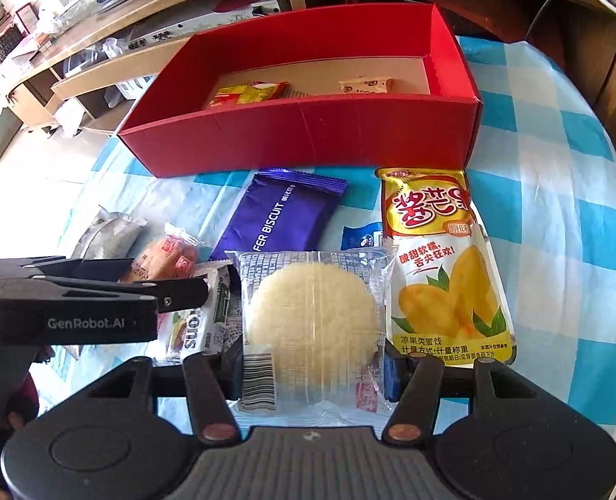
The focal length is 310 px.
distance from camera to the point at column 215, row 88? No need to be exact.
around 34 centimeters

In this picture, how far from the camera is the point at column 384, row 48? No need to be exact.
around 29 centimeters

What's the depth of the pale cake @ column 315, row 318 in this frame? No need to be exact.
around 11 centimeters

